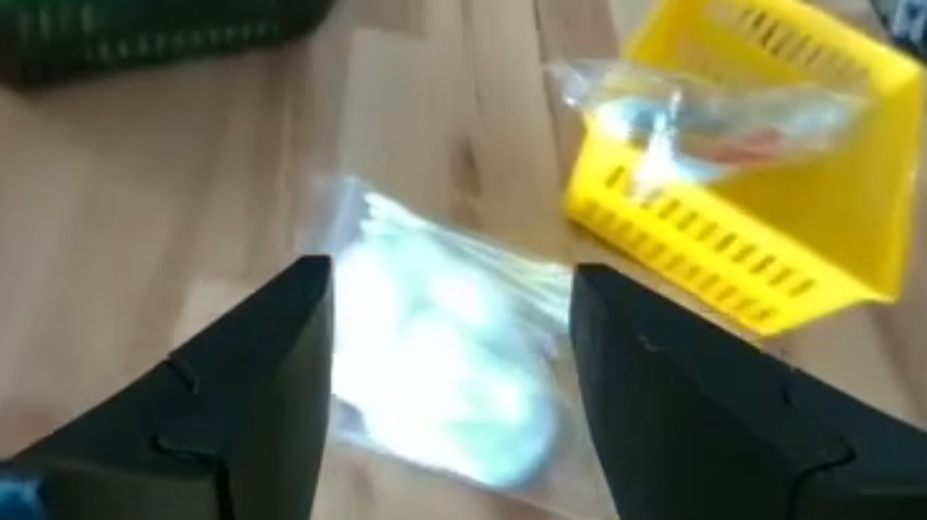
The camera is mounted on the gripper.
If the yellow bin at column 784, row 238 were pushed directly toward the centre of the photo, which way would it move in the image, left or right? left
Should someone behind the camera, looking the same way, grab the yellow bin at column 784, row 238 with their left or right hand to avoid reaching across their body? right
